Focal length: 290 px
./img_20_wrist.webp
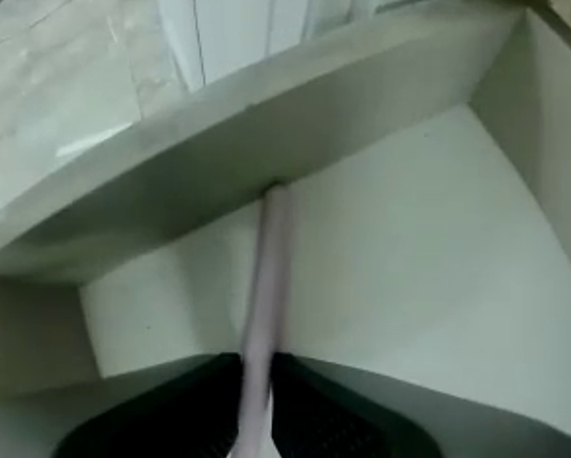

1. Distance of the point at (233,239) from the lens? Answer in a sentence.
The distance between the camera and the point at (233,239) comes out to 5.1 inches.
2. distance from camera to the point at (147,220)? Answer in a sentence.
Measured from the camera, the point at (147,220) is 4.1 inches away.
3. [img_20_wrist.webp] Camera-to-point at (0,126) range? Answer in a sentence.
The distance between the lens and the point at (0,126) is 25.3 inches.
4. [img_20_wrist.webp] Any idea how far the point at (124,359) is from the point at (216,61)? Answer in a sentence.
The real-world distance between the point at (124,359) and the point at (216,61) is approximately 11.3 inches.
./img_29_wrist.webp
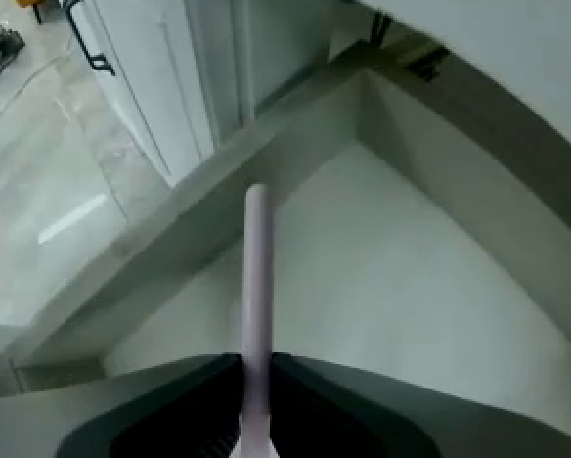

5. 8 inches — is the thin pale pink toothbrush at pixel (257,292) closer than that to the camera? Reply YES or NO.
YES
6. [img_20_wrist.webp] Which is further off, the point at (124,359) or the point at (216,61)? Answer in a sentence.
Of the point at (124,359) and the point at (216,61), the one sitting further away is the point at (216,61).
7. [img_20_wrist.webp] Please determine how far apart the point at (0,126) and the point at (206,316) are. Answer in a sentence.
Between the point at (0,126) and the point at (206,316), the distance is 40.7 inches.
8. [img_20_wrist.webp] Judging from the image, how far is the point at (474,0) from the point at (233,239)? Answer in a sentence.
The distance separating the point at (474,0) and the point at (233,239) is roughly 5.3 inches.
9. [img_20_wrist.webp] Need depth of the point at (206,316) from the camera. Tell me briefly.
The depth of the point at (206,316) is 4.9 inches.
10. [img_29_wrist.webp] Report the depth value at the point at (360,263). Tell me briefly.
The camera depth at the point at (360,263) is 6.4 inches.
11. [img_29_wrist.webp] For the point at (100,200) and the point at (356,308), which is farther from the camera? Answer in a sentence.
Of the point at (100,200) and the point at (356,308), the one with the larger depth is the point at (100,200).
